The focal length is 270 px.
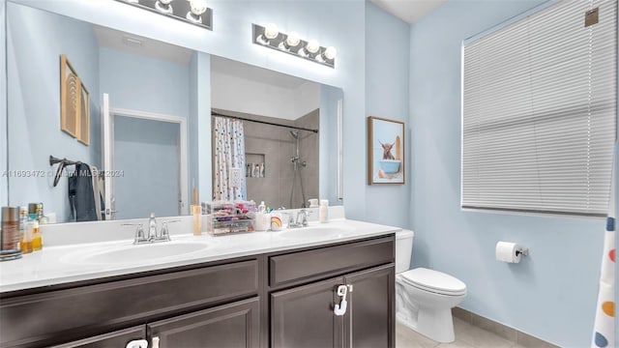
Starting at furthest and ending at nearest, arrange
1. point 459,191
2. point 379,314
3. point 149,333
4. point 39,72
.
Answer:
point 459,191, point 379,314, point 39,72, point 149,333

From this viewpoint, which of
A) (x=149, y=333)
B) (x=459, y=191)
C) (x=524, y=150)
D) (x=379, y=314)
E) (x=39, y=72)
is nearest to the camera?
(x=149, y=333)

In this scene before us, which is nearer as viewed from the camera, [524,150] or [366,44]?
[524,150]

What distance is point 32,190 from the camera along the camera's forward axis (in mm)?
1150

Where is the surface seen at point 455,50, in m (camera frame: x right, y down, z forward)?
(1.23, -1.04, 2.30)

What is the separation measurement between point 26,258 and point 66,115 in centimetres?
63

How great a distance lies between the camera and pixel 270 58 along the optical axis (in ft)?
6.01

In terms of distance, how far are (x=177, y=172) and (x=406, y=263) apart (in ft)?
6.24

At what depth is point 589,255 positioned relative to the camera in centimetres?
158

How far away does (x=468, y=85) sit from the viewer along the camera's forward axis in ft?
7.25

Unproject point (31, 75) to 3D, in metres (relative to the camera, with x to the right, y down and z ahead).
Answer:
(-1.19, -0.42, 1.16)

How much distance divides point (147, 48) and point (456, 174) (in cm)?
235

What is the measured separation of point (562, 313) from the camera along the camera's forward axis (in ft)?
5.57

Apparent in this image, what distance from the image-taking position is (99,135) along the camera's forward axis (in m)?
1.32

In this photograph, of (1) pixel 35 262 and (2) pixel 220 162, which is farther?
(2) pixel 220 162

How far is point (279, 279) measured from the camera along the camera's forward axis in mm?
1210

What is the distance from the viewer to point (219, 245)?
4.00 ft

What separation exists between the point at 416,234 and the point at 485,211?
2.23 ft

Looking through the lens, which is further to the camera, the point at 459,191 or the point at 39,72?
the point at 459,191

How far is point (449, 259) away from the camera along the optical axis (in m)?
2.35

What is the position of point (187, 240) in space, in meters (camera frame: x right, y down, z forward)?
(-0.61, 0.33, 1.35)

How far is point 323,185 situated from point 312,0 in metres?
1.37

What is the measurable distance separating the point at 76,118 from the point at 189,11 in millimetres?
813
